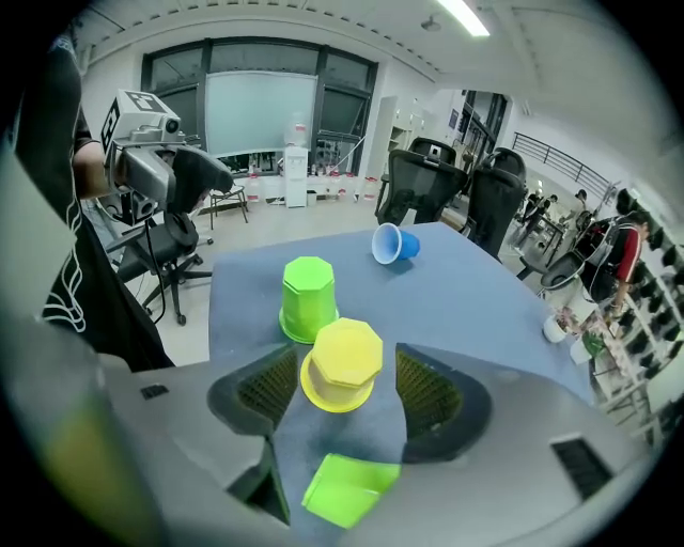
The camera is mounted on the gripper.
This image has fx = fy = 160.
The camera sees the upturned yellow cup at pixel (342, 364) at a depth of 0.09 meters.
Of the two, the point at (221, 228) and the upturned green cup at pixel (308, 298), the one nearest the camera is the upturned green cup at pixel (308, 298).
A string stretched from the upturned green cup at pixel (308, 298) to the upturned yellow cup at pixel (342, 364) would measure 0.06 meters.
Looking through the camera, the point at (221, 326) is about 0.16 meters away.
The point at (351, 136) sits 2.48 meters from the camera.
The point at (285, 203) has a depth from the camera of 2.30 meters.
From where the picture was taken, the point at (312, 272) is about 0.15 meters away.
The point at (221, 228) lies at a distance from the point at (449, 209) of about 4.01 meters.
